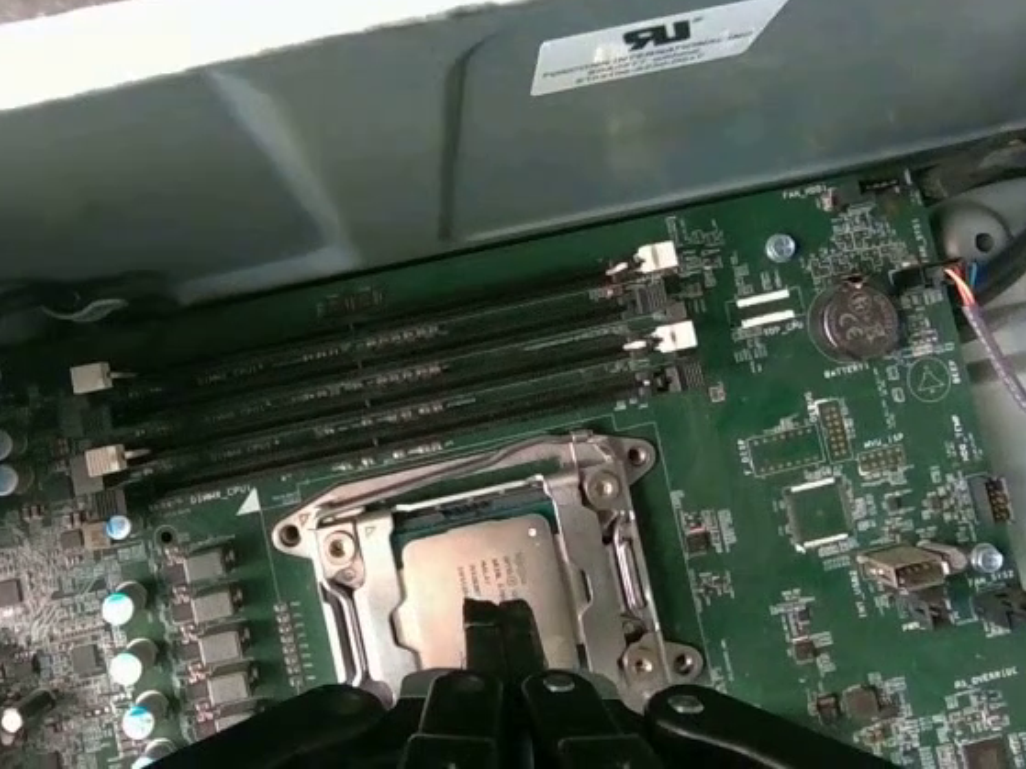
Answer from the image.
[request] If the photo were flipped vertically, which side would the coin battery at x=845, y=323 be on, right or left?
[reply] right
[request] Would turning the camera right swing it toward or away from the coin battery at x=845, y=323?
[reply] toward
